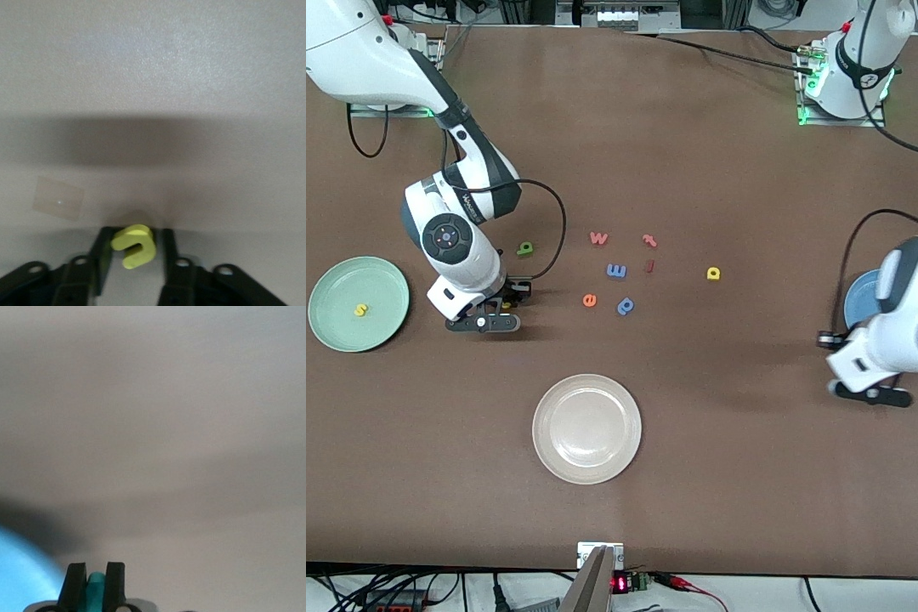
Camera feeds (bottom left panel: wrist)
Operator: Camera-to-thin teal letter at (95, 591) range, in centimetres? Answer in JSON.
Robot: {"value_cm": 14.6}
Operator: The point at (130, 371): how much farther than the point at (77, 597), in centimetres? Answer in JSON.
Robot: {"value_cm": 6.4}
Operator: Would you say the point at (298, 559) or the point at (58, 324) is farther from the camera? Answer in JSON.
Robot: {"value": "point at (298, 559)"}
Operator: Measure how far the point at (41, 576) and the thin teal letter at (95, 591) are from each other. (in centimetres) Answer in JSON.
Robot: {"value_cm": 9.9}
Operator: How far off is the point at (268, 391) from whoever took this picture, in centimetres? Answer in JSON.
Robot: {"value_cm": 20.6}
Operator: What depth would a depth sensor at the camera report for the point at (41, 576), in centimetres? Answer in JSON.
Robot: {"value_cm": 23.1}
Operator: If I'm looking through this camera, how far away is the point at (198, 490), in centimetres? Answer in JSON.
Robot: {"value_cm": 22.5}
